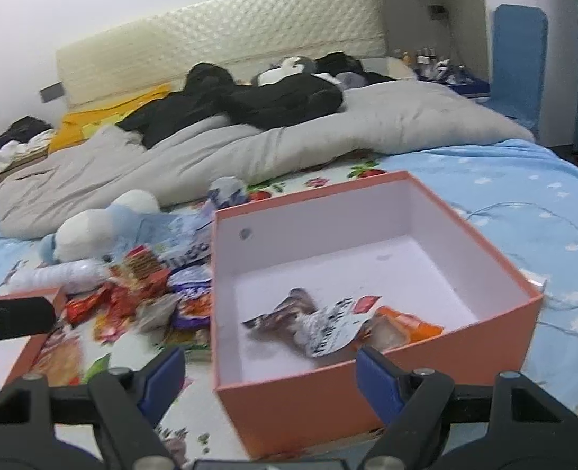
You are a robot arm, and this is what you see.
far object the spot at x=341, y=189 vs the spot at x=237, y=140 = the spot at x=237, y=140
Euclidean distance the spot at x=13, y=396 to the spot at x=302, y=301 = 44cm
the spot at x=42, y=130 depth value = 197cm
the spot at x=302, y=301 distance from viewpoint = 50cm
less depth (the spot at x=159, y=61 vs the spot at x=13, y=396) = the spot at x=13, y=396
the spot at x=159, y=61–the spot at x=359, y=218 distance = 180cm
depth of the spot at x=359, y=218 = 62cm
